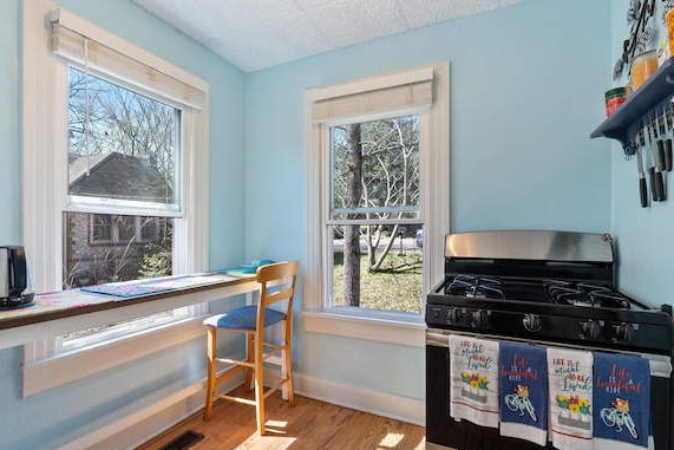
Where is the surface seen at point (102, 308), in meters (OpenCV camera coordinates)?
(-0.96, 0.34, 1.36)

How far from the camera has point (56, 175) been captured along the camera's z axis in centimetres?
157

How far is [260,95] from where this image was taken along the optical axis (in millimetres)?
2662

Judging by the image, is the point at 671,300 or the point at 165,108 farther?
the point at 165,108

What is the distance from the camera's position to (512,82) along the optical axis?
6.27 feet

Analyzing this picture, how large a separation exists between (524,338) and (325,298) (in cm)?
142

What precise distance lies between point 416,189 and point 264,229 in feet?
3.90

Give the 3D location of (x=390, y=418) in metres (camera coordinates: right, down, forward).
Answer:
(0.33, 1.23, 2.11)

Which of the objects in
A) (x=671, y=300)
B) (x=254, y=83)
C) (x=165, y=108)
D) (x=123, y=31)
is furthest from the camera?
(x=254, y=83)

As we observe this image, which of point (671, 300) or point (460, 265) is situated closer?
point (671, 300)

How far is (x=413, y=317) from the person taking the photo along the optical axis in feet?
7.09

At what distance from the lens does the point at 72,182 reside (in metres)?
1.66

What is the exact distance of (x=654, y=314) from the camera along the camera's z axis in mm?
1077

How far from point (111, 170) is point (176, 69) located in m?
0.76

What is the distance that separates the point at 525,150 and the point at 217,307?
2.20 metres

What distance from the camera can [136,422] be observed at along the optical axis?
1.69m

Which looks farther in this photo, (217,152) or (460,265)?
(217,152)

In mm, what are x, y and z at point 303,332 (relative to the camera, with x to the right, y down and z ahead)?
(-241, 782, 2431)

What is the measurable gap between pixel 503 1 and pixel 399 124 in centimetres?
83

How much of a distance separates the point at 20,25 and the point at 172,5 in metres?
0.73

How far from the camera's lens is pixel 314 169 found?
7.93 ft

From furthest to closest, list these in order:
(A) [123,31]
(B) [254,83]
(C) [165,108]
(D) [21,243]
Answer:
(B) [254,83] → (C) [165,108] → (A) [123,31] → (D) [21,243]

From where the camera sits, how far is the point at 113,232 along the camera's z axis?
1.88 m
